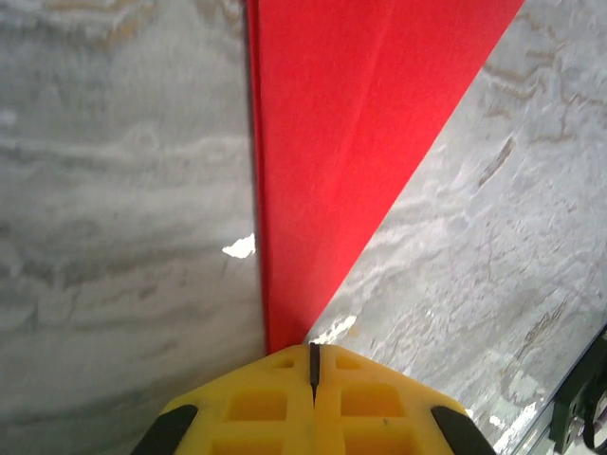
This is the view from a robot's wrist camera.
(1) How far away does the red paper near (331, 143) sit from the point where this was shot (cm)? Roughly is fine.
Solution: The distance from the camera to the red paper near (331, 143) is 8 cm.
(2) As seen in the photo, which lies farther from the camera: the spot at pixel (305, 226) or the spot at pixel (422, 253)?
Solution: Out of the spot at pixel (305, 226) and the spot at pixel (422, 253), the one further from the camera is the spot at pixel (422, 253).
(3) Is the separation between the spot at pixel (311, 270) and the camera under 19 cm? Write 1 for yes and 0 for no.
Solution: 1
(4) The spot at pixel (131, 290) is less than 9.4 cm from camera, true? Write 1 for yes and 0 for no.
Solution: 1
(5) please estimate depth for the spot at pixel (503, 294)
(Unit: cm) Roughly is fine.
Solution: In this image, the depth of the spot at pixel (503, 294) is roughly 16 cm.
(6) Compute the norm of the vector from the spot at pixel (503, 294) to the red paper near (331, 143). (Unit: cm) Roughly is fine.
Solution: The distance from the spot at pixel (503, 294) to the red paper near (331, 143) is 12 cm.
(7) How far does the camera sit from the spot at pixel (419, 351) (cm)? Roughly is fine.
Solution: From where the picture was taken, the spot at pixel (419, 351) is about 13 cm away.
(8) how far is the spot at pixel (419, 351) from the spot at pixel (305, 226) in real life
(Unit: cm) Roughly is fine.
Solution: Measured in 3D, the distance from the spot at pixel (305, 226) to the spot at pixel (419, 351) is 7 cm.
